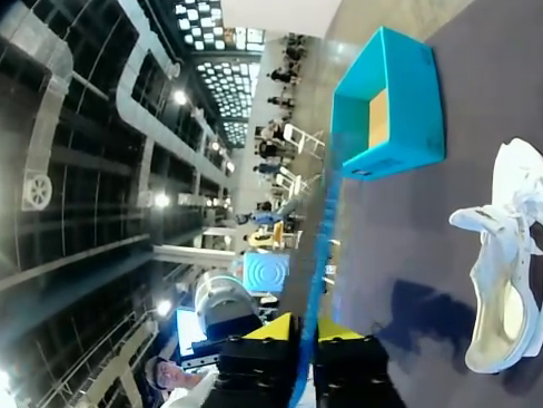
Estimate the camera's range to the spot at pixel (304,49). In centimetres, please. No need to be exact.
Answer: 619 centimetres
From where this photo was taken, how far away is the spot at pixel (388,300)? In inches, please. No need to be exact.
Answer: 20 inches
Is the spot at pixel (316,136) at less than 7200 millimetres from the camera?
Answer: yes
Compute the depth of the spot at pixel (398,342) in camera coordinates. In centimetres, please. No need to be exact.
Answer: 42 centimetres
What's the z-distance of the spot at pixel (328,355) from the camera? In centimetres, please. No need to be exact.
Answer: 7 centimetres
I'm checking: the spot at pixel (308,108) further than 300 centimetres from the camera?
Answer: yes
